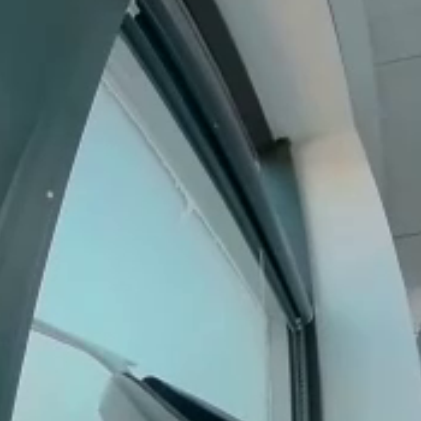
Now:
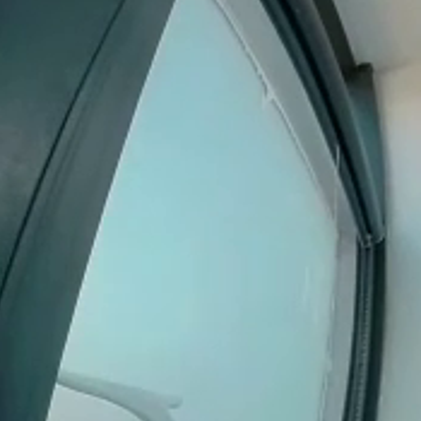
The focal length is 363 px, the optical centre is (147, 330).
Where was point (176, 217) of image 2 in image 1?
[91, 392]
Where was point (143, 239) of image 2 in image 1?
out of view
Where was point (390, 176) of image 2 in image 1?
[314, 250]
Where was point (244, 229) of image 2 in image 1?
[168, 366]
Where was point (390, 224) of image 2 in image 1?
[318, 302]
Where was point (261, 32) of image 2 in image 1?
[176, 143]
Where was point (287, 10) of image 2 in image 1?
[203, 122]
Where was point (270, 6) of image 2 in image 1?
[185, 121]
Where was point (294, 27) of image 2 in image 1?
[211, 139]
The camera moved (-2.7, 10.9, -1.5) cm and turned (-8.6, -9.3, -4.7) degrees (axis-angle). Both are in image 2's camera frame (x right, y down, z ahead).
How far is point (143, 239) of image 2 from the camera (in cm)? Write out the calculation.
Match in image 1: out of view, so can't triangulate
Depth by eye ≈ 29.4 cm
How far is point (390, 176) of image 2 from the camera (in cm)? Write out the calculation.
Match in image 1: (314, 250)
Lens distortion: too large to triangulate
Depth by eye ≈ 88.7 cm
